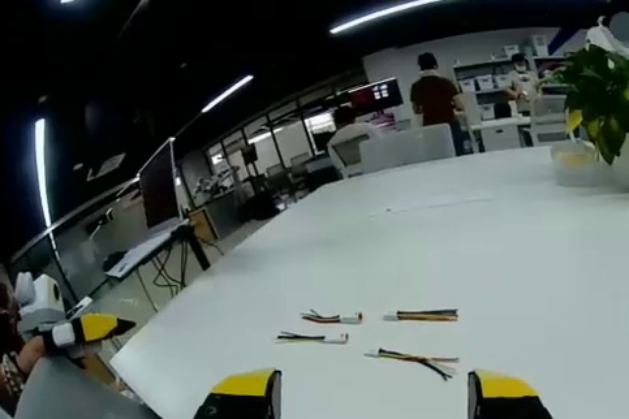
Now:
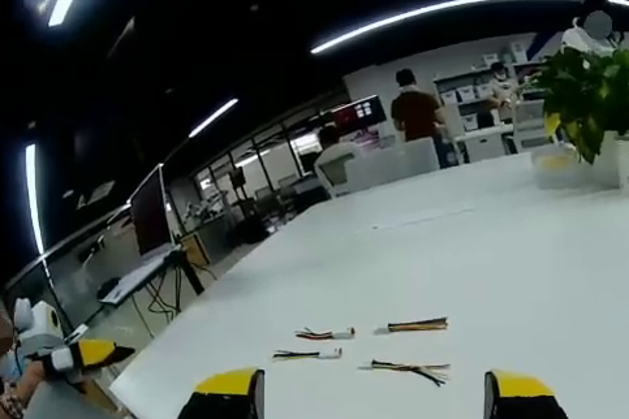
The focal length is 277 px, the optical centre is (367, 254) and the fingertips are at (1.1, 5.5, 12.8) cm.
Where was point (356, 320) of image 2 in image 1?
[364, 305]
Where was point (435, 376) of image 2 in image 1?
[442, 370]
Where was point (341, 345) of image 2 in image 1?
[348, 330]
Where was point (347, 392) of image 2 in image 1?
[352, 380]
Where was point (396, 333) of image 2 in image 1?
[405, 321]
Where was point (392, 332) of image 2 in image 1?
[401, 320]
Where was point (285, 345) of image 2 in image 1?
[290, 327]
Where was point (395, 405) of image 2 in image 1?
[400, 397]
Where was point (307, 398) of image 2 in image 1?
[311, 384]
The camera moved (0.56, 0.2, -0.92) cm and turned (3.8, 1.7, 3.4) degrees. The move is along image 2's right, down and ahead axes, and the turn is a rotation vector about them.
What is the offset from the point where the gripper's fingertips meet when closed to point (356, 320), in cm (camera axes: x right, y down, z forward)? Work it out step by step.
Match in image 1: (364, 305)
Lens distortion: small
Without the rotation = (364, 305) rotated by (-3.8, -1.7, -3.4) degrees = (359, 325)
Shift in y = 325 - 320 = 5 px, too small to triangulate
Depth by eye ≈ 34.8 cm
Right of the camera ≈ -1.4 cm
Down from the camera ≈ 8.5 cm
Offset = (right, down, depth) - fingertips = (-1.4, 8.5, 34.8) - (1.1, 5.5, 12.8) = (-2.5, 3.0, 22.0) cm
Would closing now pinch that exact spot? no
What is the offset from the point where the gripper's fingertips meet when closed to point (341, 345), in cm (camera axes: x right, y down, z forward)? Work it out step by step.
Match in image 1: (348, 330)
Lens distortion: small
Without the rotation = (348, 330) rotated by (-3.8, -1.7, -3.4) degrees = (344, 352)
Shift in y = 352 - 345 = 7 px, too small to triangulate
Depth by eye ≈ 31.1 cm
Right of the camera ≈ -3.0 cm
Down from the camera ≈ 10.6 cm
Offset = (right, down, depth) - fingertips = (-3.0, 10.6, 31.1) - (1.1, 5.5, 12.8) = (-4.1, 5.1, 18.3) cm
Would closing now pinch that exact spot? no
